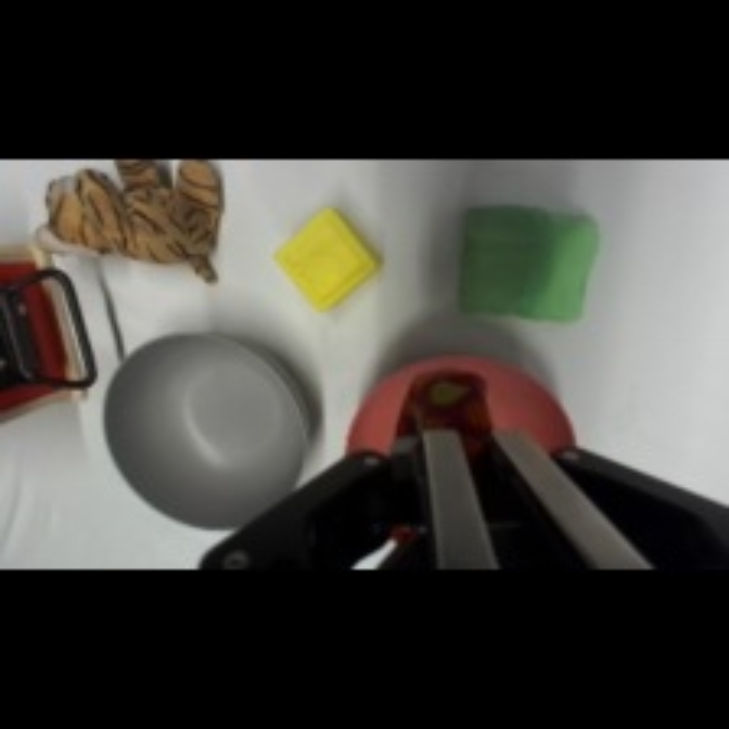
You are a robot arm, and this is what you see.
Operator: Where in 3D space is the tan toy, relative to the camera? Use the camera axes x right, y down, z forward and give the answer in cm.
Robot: -14.3, -9.8, 26.3
